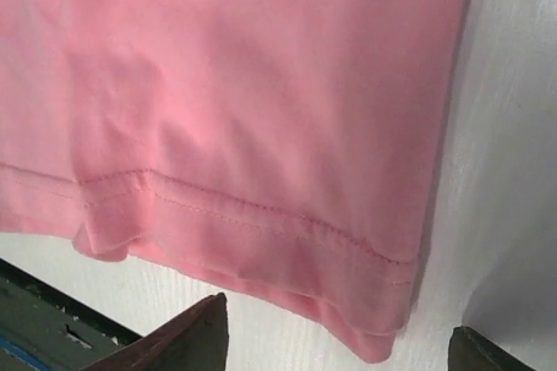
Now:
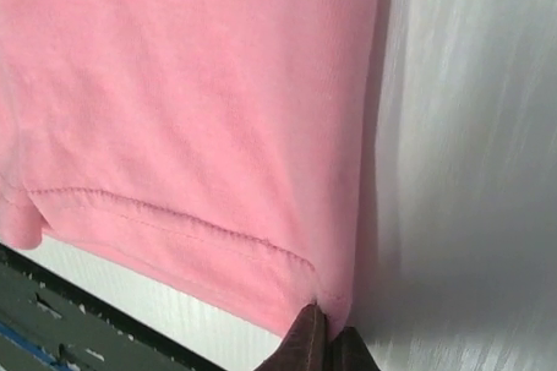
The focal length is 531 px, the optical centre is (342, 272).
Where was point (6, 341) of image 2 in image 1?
[29, 368]
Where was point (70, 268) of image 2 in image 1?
[107, 304]
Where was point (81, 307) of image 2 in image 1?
[113, 339]
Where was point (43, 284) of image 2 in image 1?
[76, 317]
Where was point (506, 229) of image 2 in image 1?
[521, 290]
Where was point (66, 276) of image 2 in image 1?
[102, 310]
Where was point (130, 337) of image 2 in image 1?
hidden
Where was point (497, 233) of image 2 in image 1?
[513, 293]
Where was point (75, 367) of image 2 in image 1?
out of view
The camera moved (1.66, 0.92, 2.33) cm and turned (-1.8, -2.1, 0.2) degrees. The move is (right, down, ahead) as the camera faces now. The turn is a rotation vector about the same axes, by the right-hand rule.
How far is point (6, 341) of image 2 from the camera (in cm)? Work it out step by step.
Match in image 1: (29, 368)
Lens distortion: small
With the camera's turn undone = (29, 368) rotated by (1.8, 2.1, -0.2) degrees = (56, 350)
Shift in x = 56 − 6 = 50 px
Pixels from centre = 56 − 342 = -286 px
Depth = (focal length × move right − pixels from centre × move ahead) / shift = (531 × 1.66 − (-286) × 2.33) / 50 = (881.46 − (-666.38)) / 50 = 1547.84 / 50 = 31.0 cm
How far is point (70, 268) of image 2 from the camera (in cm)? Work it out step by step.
Match in image 1: (107, 304)
Lens distortion: small
With the camera's turn undone = (107, 304) rotated by (1.8, 2.1, -0.2) degrees = (130, 288)
Shift in x = 130 − 70 = 60 px
Pixels from centre = 130 − 342 = -212 px
Depth = (focal length × move right − pixels from centre × move ahead) / shift = (531 × 1.66 − (-212) × 2.33) / 60 = (881.46 − (-493.96)) / 60 = 1375.42 / 60 = 22.9 cm
